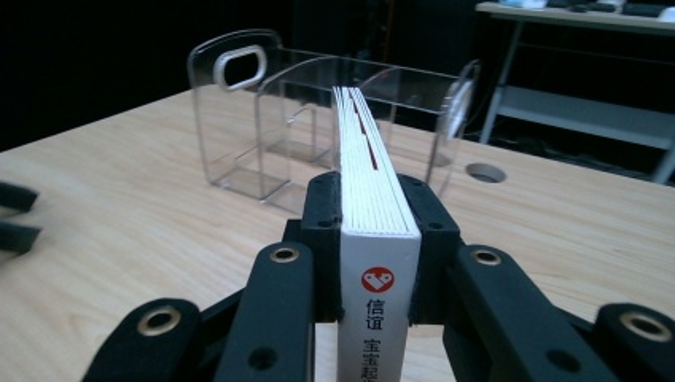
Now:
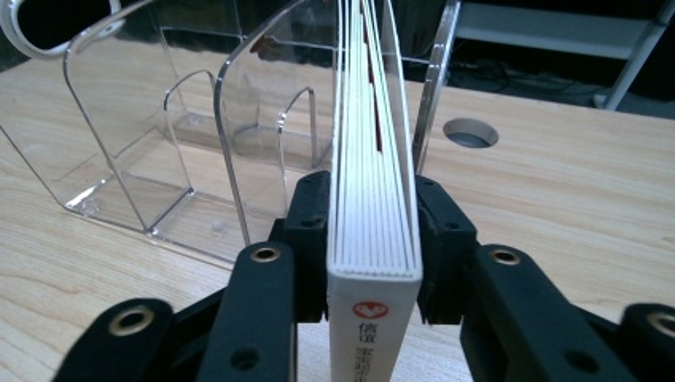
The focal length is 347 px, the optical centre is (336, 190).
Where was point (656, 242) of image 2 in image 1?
[608, 252]
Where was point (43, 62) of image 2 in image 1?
[225, 93]
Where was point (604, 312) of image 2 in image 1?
[558, 282]
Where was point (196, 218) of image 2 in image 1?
[291, 198]
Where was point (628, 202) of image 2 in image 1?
[594, 227]
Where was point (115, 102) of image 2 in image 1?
[270, 116]
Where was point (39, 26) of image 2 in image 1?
[228, 74]
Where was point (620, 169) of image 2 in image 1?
[595, 207]
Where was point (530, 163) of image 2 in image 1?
[527, 196]
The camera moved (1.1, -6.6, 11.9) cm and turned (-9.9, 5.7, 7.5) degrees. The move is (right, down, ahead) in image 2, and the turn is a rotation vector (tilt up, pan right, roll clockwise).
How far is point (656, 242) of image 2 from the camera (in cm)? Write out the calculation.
Same point in image 1: (608, 252)
Lens distortion: small
With the camera's turn undone = (608, 252) rotated by (9.9, -5.7, -7.5) degrees = (556, 158)
Disparity in x = 556 - 656 = -100 px
Pixels from centre = 556 - 336 = 220 px
Depth = (focal length · move right - pixels from centre · move ahead) / disparity = (347 · 1.1 - 220 · 11.9) / (-100) = (381.7 - 2618) / (-100) = -2236.3 / (-100) = 22.4 cm
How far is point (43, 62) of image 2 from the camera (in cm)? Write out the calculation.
Same point in image 1: (225, 93)
Lens distortion: small
With the camera's turn undone = (225, 93) rotated by (9.9, -5.7, -7.5) degrees = (159, 39)
Disparity in x = 159 - 43 = 116 px
Pixels from centre = 159 - 336 = -177 px
Depth = (focal length · move right - pixels from centre · move ahead) / disparity = (347 · 1.1 - (-177) · 11.9) / 116 = (381.7 - (-2106.3)) / 116 = 2488 / 116 = 21.4 cm
